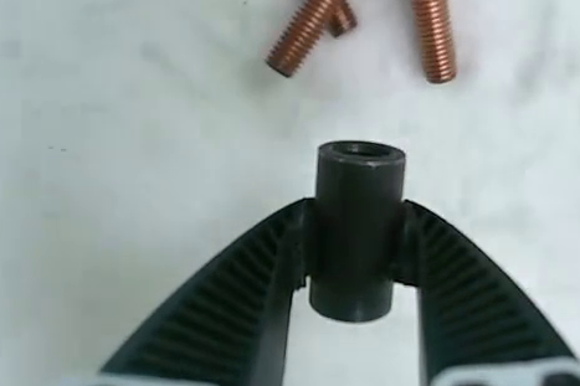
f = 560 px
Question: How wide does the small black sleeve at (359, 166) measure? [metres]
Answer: 0.016

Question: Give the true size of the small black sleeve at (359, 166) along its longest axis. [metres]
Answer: 0.041

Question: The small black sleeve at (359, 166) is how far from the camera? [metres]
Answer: 0.119

